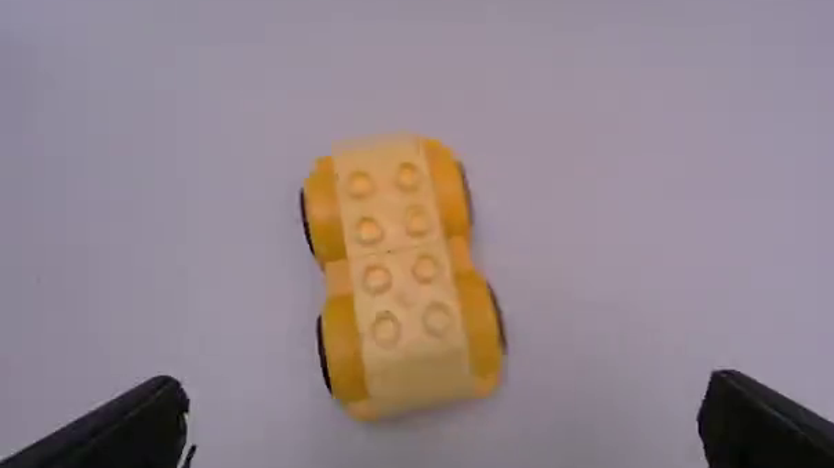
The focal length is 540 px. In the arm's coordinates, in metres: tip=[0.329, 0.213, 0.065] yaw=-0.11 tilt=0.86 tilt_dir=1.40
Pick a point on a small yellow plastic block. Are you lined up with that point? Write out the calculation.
Small yellow plastic block: at (412, 332)
Where the gripper would land if lowered vertically: (431, 421)
Offset right in the image: about -0.007 m
Offset up in the image: about 0.024 m
Image right, in the arm's axes = (cos(yaw), sin(yaw)) = (cos(-0.11), sin(-0.11)) = (0.994, -0.110)
Image up, in the arm's axes = (-sin(yaw), cos(yaw)) = (0.110, 0.994)
Move = offset right * image right + offset up * image up = -0.007 * (0.994, -0.110) + 0.024 * (0.110, 0.994) = (-0.004, 0.025) m
Goal = tip + move = (0.329, 0.213) + (-0.004, 0.025) = (0.325, 0.238) m
Length of the move = sqrt((-0.004)^2 + 0.025^2) = 0.025 m
Lined up (within 0.02 m)? 0.025 >= 0.02, so no
